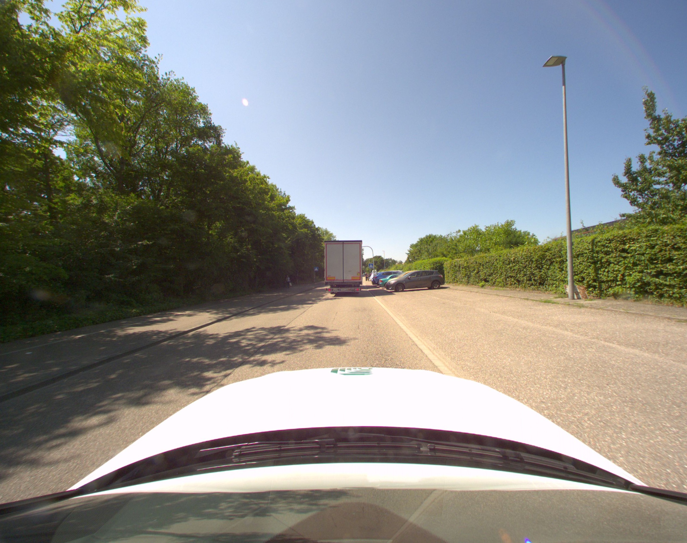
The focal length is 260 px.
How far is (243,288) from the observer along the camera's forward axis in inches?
941

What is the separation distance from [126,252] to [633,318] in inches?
671

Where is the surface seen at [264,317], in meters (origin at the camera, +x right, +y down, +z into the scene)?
(-3.42, 1.91, 10.47)

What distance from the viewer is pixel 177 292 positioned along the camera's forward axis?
16.4 metres

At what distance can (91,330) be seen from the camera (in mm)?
8228

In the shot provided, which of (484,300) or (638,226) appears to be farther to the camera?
(484,300)

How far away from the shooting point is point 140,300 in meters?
12.3

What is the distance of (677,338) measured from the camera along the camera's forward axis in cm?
444

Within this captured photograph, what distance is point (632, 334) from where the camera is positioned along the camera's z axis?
4843mm

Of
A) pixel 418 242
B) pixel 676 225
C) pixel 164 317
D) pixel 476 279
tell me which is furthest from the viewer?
pixel 418 242

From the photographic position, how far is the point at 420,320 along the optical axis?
7.93 m

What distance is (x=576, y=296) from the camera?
897 centimetres

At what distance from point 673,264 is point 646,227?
1649 mm

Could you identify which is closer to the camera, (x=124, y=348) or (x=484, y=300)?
(x=124, y=348)

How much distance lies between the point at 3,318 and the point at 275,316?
28.3 feet

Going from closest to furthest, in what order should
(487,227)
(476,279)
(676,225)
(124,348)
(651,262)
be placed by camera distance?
(124,348) → (676,225) → (651,262) → (476,279) → (487,227)

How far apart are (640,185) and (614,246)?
3.13 metres

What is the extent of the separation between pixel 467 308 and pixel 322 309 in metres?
6.02

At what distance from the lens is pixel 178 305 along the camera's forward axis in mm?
13799

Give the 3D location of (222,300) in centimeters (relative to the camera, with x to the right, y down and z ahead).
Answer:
(-904, 212, 1847)

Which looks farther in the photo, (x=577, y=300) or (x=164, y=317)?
(x=164, y=317)

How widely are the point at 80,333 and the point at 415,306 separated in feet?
38.1

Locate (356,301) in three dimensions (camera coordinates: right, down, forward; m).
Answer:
(0.49, 1.77, 14.45)
